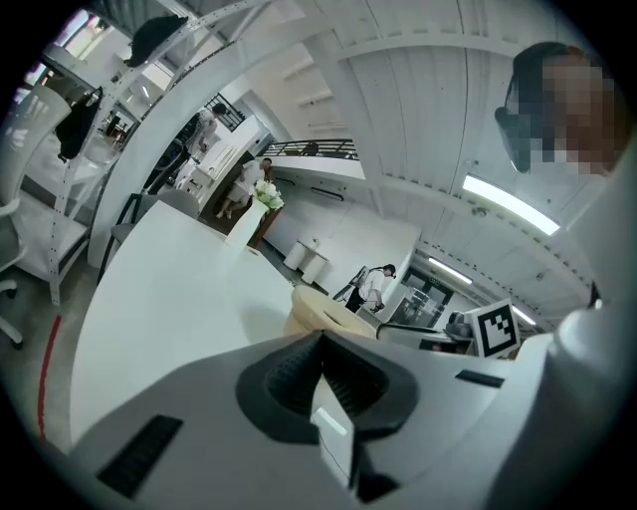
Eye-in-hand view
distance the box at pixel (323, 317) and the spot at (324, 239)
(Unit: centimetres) About 368.9 centimetres
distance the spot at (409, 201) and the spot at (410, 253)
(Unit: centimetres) About 113.8 centimetres
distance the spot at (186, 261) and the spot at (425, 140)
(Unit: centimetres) About 244.5 centimetres
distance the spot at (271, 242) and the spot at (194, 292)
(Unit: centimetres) About 468.6 centimetres
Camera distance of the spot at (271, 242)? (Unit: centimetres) About 469.9 centimetres
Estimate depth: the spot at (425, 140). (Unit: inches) About 53.8 inches
